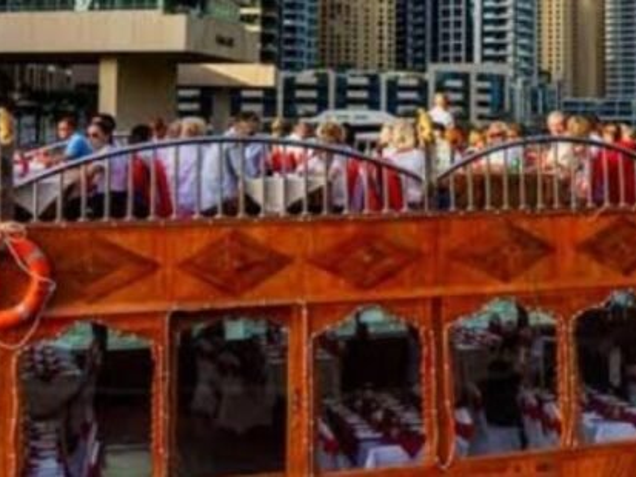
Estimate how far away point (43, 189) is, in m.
6.512
